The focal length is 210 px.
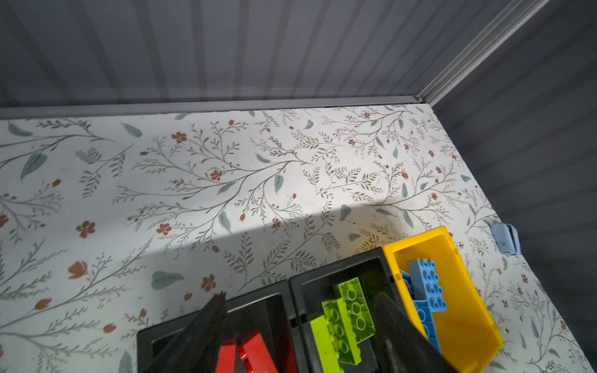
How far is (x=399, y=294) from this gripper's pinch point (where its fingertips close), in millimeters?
183

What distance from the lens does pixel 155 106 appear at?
311 mm

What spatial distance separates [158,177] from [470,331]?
441 millimetres

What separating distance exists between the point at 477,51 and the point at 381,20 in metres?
0.300

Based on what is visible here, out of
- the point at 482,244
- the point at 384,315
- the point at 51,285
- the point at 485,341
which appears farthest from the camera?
the point at 482,244

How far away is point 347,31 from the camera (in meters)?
0.345

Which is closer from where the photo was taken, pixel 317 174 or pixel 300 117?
pixel 317 174

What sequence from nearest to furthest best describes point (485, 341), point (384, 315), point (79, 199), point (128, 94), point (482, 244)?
point (384, 315) < point (79, 199) < point (485, 341) < point (128, 94) < point (482, 244)

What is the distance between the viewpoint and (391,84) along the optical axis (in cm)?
51.7

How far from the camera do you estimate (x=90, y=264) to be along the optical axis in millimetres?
217

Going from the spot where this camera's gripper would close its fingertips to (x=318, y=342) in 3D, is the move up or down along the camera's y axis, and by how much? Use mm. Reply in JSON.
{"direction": "down", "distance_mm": 106}

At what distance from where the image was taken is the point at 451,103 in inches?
21.75

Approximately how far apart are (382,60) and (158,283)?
0.515 meters

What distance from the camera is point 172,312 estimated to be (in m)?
0.224

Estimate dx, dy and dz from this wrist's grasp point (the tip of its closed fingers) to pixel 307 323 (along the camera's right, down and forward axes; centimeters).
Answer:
(0.9, 6.6, 9.4)

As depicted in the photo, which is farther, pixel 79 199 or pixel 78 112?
pixel 78 112

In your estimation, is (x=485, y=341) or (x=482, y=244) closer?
(x=485, y=341)

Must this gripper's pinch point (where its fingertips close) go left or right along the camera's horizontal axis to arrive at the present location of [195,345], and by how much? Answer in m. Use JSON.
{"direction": "left", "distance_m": 0.033}

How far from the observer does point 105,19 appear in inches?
9.00

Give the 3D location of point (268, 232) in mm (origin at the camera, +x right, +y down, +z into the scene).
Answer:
(-41, 60, 290)

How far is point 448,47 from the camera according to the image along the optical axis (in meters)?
0.466

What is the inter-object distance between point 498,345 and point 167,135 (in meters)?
0.495

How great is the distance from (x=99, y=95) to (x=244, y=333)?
1.171 feet

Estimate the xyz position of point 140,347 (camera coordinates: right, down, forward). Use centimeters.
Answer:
(-11.3, 10.8, 15.0)

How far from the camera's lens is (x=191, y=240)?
0.256m

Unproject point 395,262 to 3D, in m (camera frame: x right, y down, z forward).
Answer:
(0.112, 0.083, 0.243)

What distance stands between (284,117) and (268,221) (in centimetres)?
18.6
